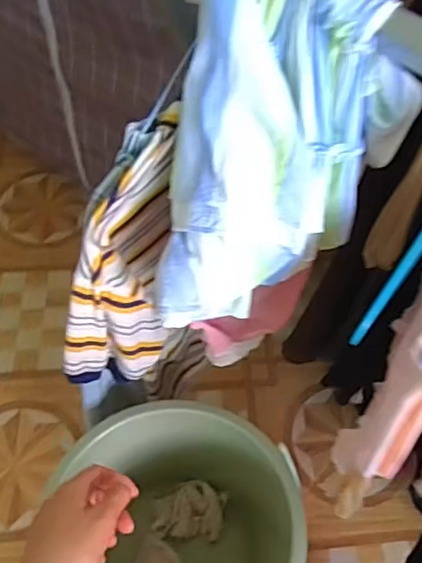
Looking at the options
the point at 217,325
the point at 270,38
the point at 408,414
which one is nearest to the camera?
the point at 408,414

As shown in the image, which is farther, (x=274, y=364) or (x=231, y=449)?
(x=274, y=364)

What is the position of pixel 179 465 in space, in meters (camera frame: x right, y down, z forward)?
(-0.047, 0.284, 0.882)

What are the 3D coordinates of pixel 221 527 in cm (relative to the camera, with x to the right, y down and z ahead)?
(1.9, 40.0, 92.5)

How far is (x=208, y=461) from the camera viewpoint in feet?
2.893

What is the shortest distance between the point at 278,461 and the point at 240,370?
0.821 metres

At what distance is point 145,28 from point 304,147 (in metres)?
0.824

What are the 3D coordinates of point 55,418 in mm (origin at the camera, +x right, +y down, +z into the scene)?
(-406, 361, 1533)

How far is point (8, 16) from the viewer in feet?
4.847

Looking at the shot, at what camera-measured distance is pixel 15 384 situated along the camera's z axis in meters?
1.551

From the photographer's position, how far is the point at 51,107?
1.607 meters

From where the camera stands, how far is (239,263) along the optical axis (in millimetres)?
498

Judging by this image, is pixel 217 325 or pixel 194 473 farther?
pixel 194 473

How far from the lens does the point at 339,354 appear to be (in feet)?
4.233

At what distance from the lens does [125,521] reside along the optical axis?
0.497 metres

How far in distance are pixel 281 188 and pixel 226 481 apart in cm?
57.7

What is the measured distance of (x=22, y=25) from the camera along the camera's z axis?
4.827 ft

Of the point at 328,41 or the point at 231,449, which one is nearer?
the point at 328,41

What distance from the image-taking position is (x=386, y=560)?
1.307 m

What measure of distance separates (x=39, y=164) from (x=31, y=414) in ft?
2.675

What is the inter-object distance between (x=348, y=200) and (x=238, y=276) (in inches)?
5.92

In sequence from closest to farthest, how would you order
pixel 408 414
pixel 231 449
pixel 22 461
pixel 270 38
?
pixel 408 414 → pixel 270 38 → pixel 231 449 → pixel 22 461

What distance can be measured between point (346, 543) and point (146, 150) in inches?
44.04
